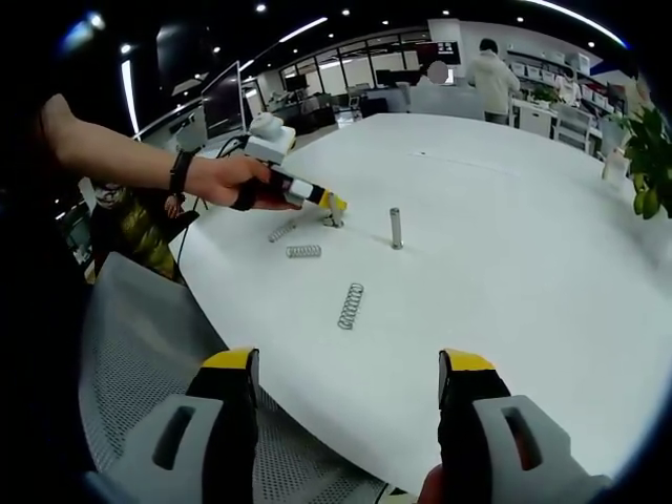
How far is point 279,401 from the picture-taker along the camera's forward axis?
17.9 cm

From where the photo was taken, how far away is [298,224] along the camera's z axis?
0.389 meters

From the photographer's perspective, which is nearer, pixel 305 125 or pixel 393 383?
pixel 393 383

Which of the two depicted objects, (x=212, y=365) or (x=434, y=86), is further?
(x=434, y=86)

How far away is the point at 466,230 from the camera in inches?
11.39

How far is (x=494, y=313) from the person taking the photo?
0.636 feet

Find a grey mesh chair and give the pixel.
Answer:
(159, 368)

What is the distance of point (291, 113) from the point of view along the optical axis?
4.350 metres

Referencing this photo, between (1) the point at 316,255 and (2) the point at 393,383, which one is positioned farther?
(1) the point at 316,255

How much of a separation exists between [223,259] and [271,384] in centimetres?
26.2

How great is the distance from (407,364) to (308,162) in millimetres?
619

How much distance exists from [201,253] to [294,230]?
0.227m

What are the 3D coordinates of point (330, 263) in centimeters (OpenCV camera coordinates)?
(-2.0, 0.8, 30.2)

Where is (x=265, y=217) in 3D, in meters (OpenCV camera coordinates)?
(-0.166, -0.081, 0.437)

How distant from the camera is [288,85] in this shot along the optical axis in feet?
12.401

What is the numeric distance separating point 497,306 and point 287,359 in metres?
0.235

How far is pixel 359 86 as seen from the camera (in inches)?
182.60

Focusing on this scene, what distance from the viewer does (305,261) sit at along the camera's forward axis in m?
0.315
